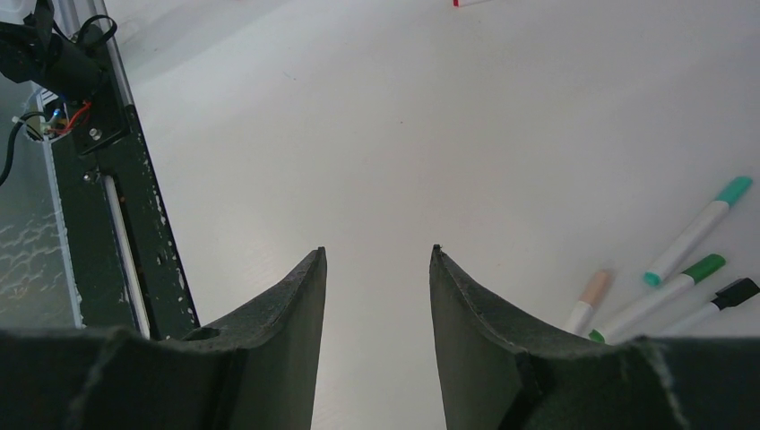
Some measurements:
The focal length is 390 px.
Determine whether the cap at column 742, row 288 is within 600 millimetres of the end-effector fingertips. Yes.
